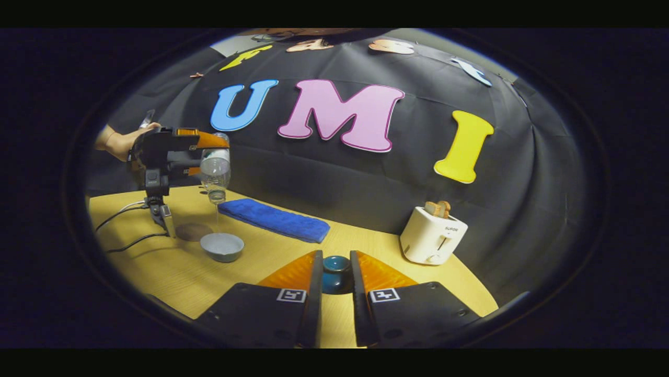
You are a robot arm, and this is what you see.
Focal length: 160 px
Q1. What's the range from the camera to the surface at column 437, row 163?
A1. roughly 440 mm

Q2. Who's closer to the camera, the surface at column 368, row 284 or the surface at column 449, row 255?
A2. the surface at column 368, row 284

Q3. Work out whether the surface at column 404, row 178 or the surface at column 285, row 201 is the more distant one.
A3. the surface at column 285, row 201

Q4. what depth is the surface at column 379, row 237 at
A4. roughly 517 mm

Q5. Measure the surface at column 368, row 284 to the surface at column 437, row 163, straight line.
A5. roughly 528 mm

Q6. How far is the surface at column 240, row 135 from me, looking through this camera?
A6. roughly 510 mm

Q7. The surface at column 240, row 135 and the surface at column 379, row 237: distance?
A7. roughly 711 mm

